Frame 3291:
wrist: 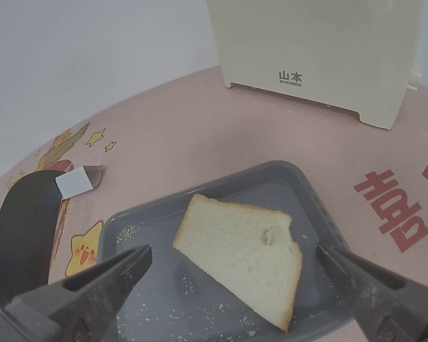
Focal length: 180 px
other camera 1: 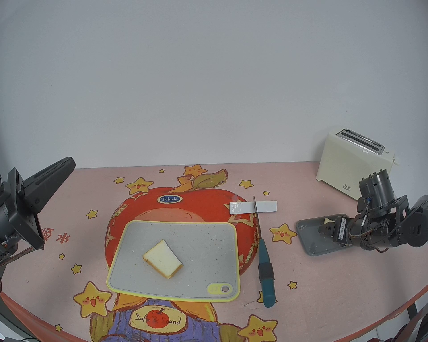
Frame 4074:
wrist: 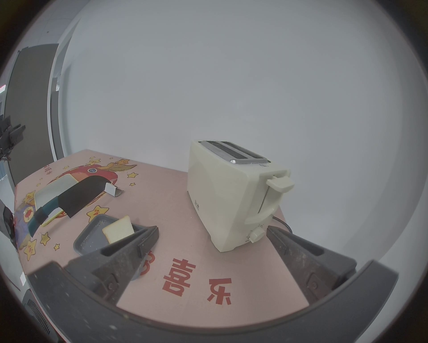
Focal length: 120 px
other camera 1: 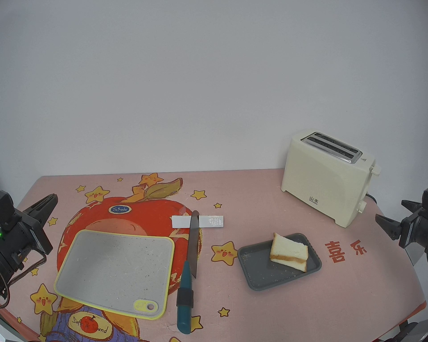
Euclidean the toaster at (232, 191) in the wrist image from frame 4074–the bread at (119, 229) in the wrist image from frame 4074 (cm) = 22.6
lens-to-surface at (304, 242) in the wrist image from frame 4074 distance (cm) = 5.9
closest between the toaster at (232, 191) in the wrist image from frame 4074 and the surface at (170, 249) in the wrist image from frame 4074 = toaster at (232, 191) in the wrist image from frame 4074
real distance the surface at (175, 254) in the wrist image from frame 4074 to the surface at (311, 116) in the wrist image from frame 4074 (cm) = 52.7
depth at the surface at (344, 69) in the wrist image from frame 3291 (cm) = 11.3
